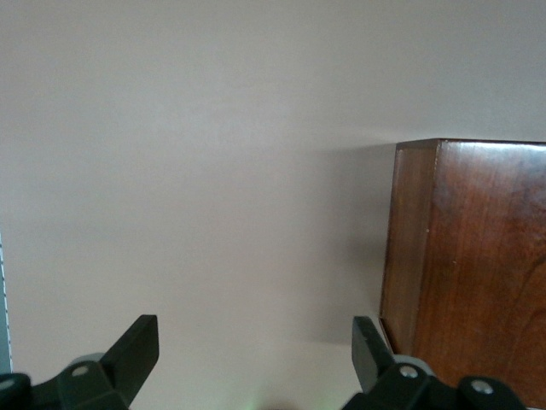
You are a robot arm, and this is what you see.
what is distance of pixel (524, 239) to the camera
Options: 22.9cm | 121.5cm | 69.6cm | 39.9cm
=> 39.9cm
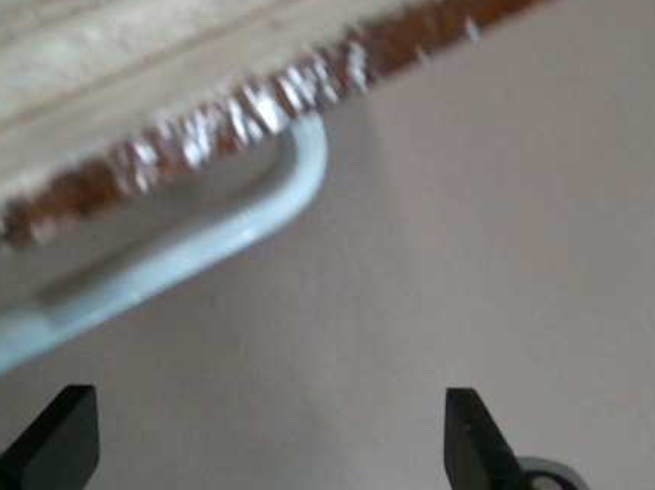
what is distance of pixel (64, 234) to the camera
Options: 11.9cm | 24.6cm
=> 24.6cm
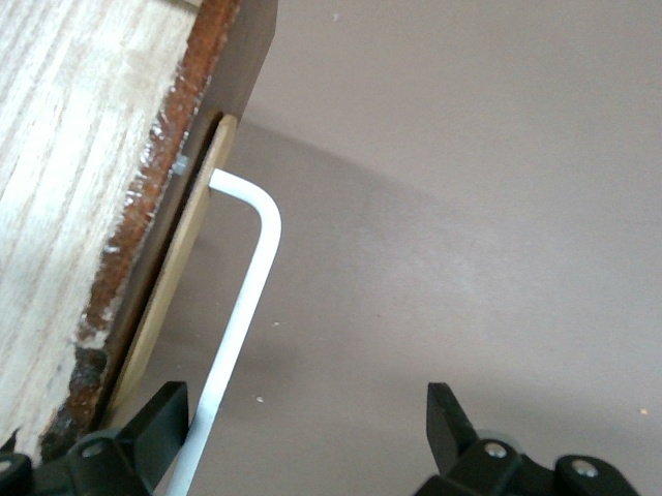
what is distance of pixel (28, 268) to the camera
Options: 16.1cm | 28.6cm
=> 16.1cm
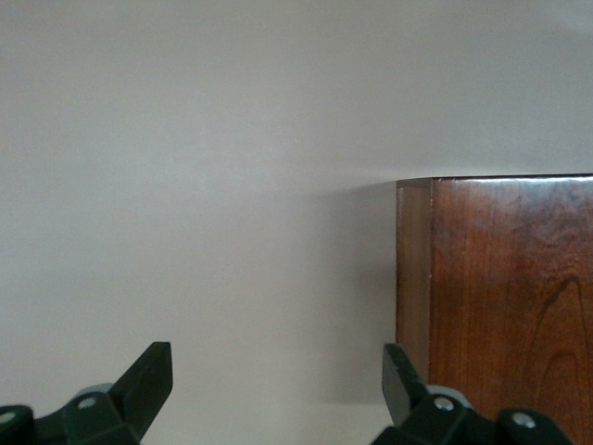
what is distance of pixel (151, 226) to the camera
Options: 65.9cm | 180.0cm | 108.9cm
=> 65.9cm
